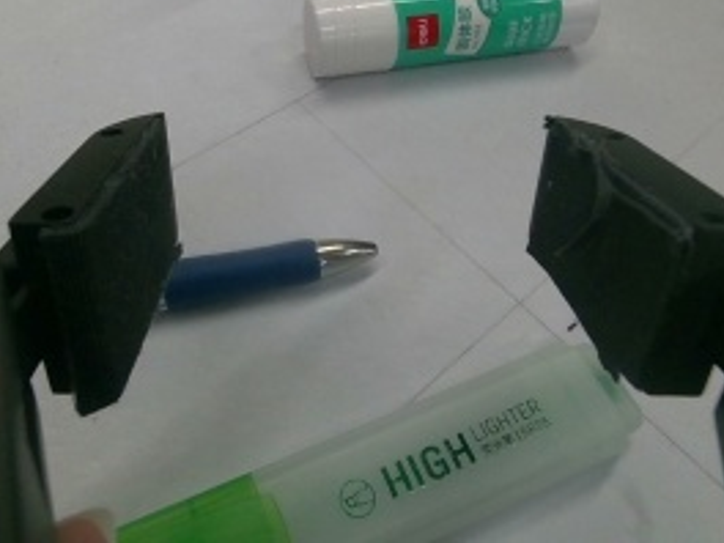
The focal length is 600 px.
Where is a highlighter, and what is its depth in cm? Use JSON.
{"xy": [393, 467], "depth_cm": 11.6}
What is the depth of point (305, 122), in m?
0.188
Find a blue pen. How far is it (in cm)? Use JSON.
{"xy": [264, 270], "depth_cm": 14.8}
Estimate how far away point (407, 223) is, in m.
0.167
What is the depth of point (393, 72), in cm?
20.2
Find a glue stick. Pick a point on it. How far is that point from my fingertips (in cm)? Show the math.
Where the fingertips would meet: pixel (341, 188), depth ≈ 10.8 cm
Glue stick: pixel (451, 20), depth ≈ 18.7 cm
Forward = object depth - fingertip depth = 18.7 - 10.8 = 7.9 cm
Right of the fingertips ≈ 3.8 cm
Down from the fingertips ≈ -5.6 cm
Distance = √(forward² + right² + down²) = √(7.9² + 3.8² + (-5.6)²) = 10.4 cm
